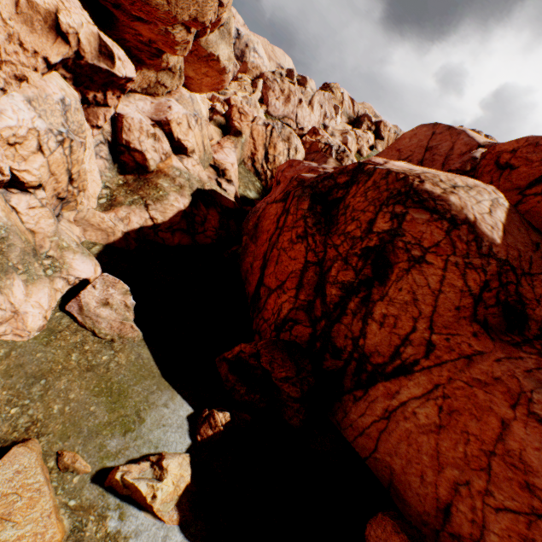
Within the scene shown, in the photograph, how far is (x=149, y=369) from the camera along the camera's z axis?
11740 mm

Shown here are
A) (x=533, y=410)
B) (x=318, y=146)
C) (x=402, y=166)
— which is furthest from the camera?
(x=318, y=146)

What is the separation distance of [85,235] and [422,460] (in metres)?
19.9

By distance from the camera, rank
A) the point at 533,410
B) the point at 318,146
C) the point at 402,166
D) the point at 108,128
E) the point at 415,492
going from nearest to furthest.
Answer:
1. the point at 533,410
2. the point at 415,492
3. the point at 402,166
4. the point at 108,128
5. the point at 318,146

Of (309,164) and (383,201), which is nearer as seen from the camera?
(383,201)

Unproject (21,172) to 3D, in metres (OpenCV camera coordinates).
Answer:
(-9.62, -3.80, 10.55)

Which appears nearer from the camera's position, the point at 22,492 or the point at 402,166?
the point at 22,492

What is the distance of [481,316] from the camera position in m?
11.3

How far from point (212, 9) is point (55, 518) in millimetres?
22056

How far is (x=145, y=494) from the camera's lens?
799 cm

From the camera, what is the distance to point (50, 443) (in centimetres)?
836

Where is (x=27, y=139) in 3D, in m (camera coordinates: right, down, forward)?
(-9.26, -5.01, 10.40)

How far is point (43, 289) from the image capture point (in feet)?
37.7

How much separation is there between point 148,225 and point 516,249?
66.5ft

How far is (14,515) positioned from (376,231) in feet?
47.9

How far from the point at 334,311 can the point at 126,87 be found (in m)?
18.4

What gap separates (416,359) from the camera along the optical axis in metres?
11.6

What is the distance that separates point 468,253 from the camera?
1108 cm

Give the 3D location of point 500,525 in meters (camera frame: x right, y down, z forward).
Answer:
(7.42, 8.21, 8.82)

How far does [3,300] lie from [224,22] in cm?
2419

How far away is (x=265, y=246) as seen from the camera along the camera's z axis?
17.9 metres

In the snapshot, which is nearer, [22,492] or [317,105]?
[22,492]

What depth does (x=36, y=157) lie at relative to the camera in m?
10.9
